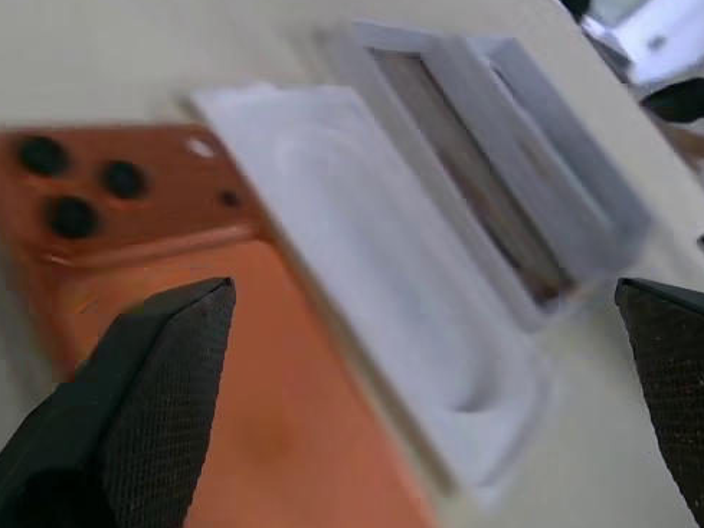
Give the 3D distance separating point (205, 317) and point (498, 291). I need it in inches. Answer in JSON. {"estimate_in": 7.9}
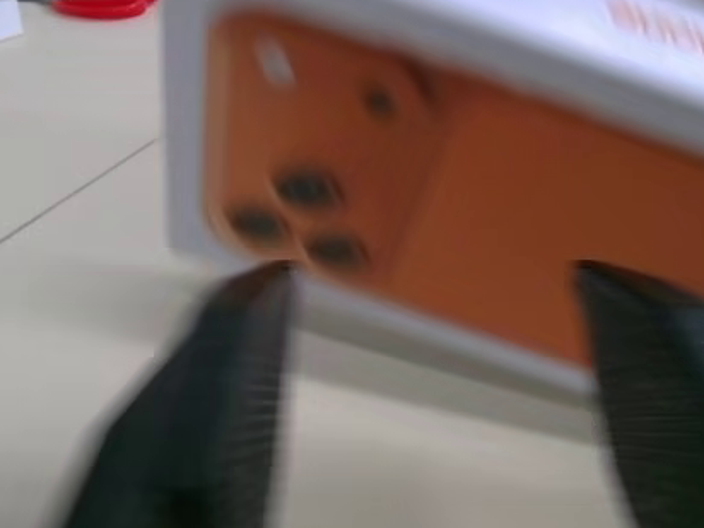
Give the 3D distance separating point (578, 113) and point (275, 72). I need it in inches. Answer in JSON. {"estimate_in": 2.5}
